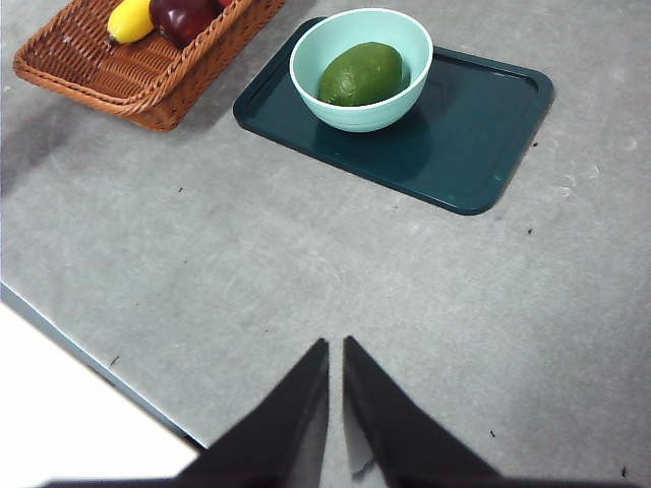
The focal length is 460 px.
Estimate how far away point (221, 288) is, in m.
0.366
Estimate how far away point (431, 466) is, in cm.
6.8
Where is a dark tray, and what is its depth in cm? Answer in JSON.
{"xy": [478, 133], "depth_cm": 39.9}
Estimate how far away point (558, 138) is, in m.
0.388
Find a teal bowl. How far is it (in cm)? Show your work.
Pixel: (407, 41)
Edges: (307, 105), (423, 27)
Apparent span = sqrt((423 - 307)^2 + (105 - 27)^2) = 140 px
Actual span ≈ 12.0 cm
Depth = focal length * actual span / apparent span = 460 * 12.0 / 140 = 39.4 cm
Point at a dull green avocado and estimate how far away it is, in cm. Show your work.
Pixel: (360, 72)
Edges: (322, 74), (402, 74)
Apparent span = 402 - 322 = 80 px
Actual span ≈ 6.8 cm
Depth = focal length * actual span / apparent span = 460 * 6.8 / 80 = 39.1 cm
